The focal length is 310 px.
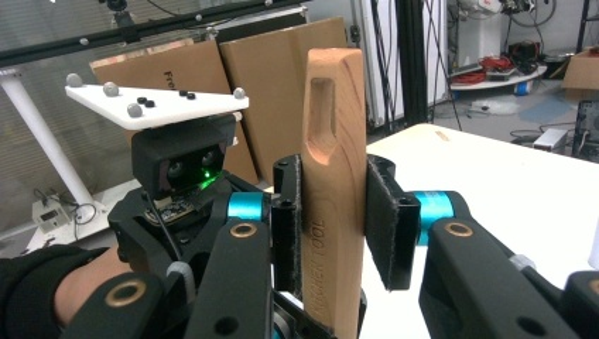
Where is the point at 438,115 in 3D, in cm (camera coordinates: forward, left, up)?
(254.2, -116.1, 45.5)

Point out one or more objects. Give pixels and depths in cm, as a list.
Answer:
- handle [334, 184]: 9.3 cm

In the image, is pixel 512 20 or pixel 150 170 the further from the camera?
pixel 512 20

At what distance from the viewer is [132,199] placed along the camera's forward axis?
0.571 ft

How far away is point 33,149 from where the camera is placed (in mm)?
2020

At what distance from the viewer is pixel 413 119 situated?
148.8cm

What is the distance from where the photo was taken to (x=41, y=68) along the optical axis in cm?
194.4

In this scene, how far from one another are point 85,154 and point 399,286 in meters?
2.63

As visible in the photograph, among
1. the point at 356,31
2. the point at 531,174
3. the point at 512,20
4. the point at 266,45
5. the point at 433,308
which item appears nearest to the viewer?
the point at 433,308

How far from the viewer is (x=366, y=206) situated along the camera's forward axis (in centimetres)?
9.8

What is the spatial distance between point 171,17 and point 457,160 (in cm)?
94.0

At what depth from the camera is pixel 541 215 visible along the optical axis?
1.150ft

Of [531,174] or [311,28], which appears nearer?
[531,174]

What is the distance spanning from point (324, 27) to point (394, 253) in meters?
2.00

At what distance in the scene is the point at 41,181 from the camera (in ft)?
6.87

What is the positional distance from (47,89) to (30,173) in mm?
575

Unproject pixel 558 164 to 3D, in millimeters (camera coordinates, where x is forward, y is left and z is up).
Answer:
(447, -381, 8)

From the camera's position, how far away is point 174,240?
0.508 feet
